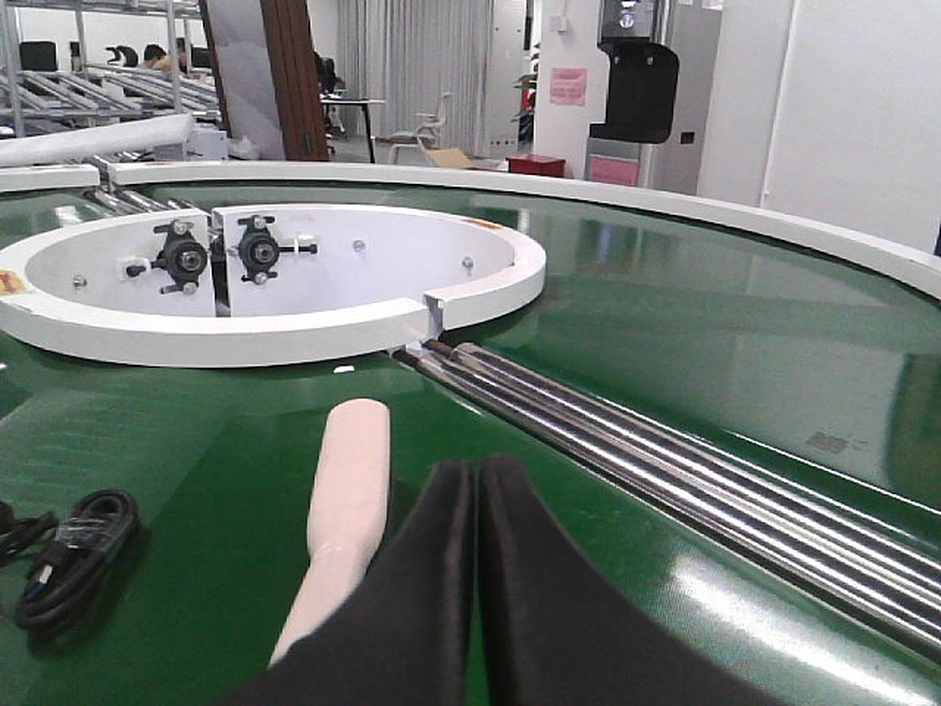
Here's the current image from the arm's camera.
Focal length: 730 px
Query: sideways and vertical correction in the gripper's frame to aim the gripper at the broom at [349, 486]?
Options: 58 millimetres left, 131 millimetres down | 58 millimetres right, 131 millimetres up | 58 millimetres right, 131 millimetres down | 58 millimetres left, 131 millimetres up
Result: 58 millimetres left, 131 millimetres down
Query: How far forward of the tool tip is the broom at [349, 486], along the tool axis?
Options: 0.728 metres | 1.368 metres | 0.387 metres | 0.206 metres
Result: 0.206 metres
